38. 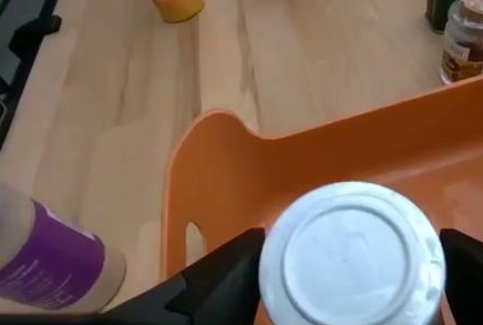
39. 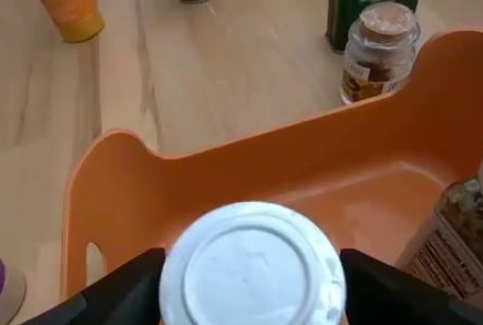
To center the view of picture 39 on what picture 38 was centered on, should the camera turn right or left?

left

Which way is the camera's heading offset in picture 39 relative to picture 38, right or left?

right

